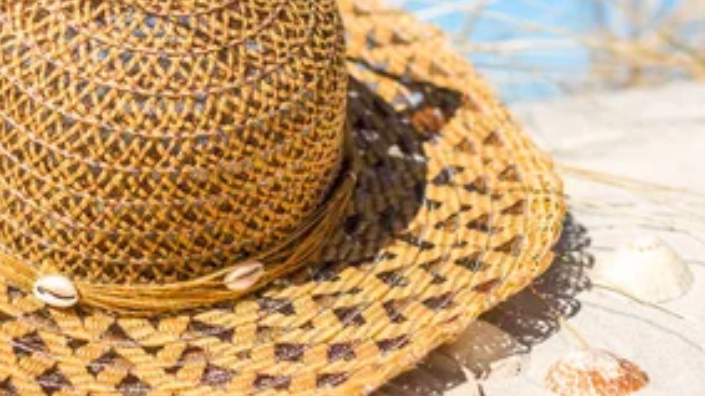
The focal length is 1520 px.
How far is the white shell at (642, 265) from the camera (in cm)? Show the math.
Edge pixels: (597, 252), (691, 287)
True span ≈ 4.4 cm
Span in pixels = √((691 - 597)² + (287 - 252)²) = 100 px
Depth = focal length × true span / span in pixels = 1520 × 4.4 / 100 = 66.9 cm
